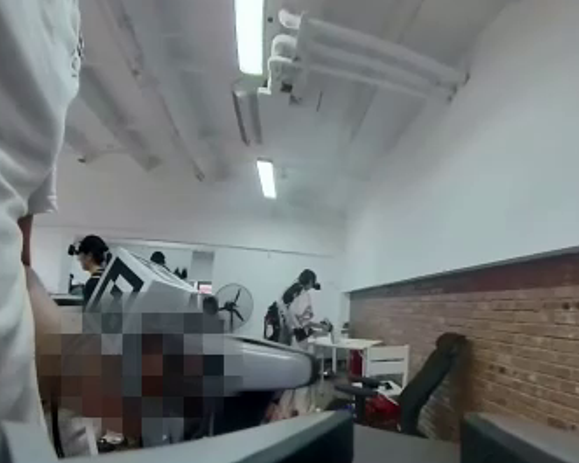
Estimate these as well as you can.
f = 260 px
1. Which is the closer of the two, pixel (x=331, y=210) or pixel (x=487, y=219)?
pixel (x=487, y=219)
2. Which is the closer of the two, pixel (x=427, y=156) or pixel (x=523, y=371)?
pixel (x=523, y=371)
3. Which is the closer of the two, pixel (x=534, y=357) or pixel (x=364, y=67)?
pixel (x=534, y=357)
